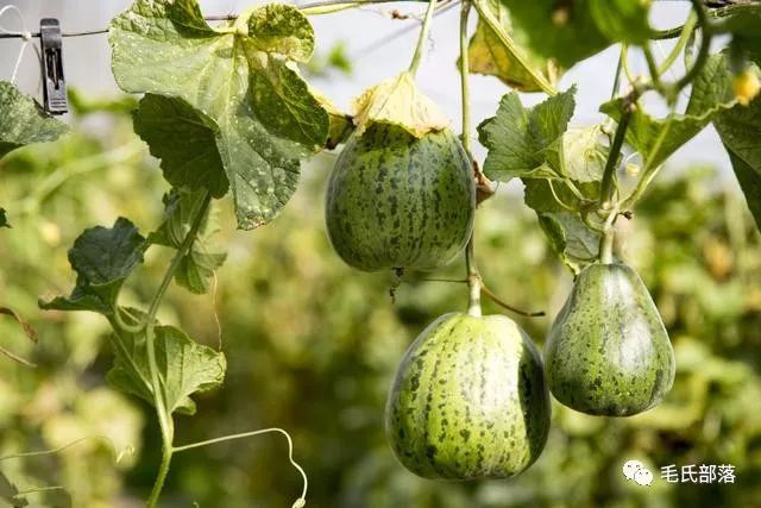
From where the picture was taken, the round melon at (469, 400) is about one hundred nine centimetres away.
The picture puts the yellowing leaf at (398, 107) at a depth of one hundred nine centimetres.
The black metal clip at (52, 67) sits one hundred eleven centimetres from the camera.
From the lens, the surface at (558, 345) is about one hundred seven centimetres away.
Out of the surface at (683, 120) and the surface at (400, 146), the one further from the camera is the surface at (400, 146).
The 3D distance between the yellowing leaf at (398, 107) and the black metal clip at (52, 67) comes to twenty-four centimetres.
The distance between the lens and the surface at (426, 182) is one hundred ten centimetres.
